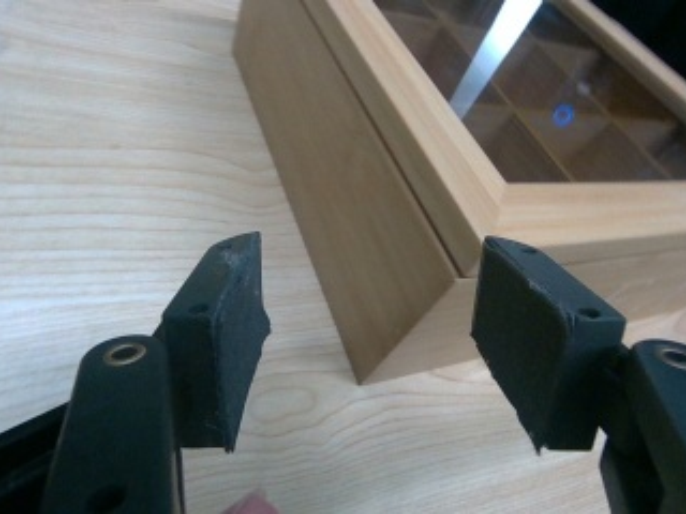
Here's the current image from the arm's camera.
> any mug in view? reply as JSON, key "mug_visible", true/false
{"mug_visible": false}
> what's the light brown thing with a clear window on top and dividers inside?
wooden compartment box
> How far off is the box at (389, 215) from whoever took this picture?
roughly 0.154 m
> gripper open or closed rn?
open
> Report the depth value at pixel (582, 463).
roughly 0.194 m
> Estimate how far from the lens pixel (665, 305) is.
roughly 0.253 m
